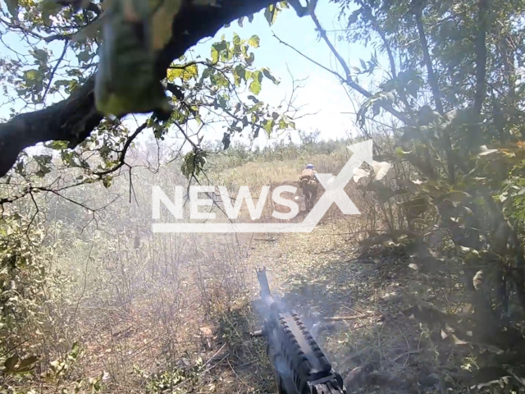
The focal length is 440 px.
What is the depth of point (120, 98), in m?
2.122
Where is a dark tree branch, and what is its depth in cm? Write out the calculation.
Location: (348, 72)
Edges: (274, 34), (412, 123)
Span in pixels = sqrt((412 - 274)**2 + (123 - 34)**2) = 164 px
Physical span ~ 159.9 cm
Depth = focal length * physical span / span in pixels = 440 * 159.9 / 164 = 429.0 cm
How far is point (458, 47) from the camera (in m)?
4.546
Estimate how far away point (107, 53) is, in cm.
210.9
